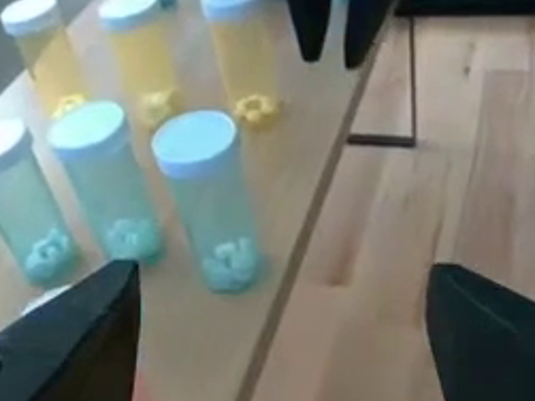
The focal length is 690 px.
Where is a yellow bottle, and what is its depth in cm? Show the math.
Pixel: (128, 11)
Endpoints: (118, 66), (168, 49)
Size in the image = √((168 - 118)² + (66 - 49)²) = 53 px
True size ≈ 2.3 cm
Distance from the camera = focal length × true size / size in the image = 690 × 2.3 / 53 = 29.9 cm
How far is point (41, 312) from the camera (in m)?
0.09
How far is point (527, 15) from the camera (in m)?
0.60
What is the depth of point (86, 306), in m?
0.09
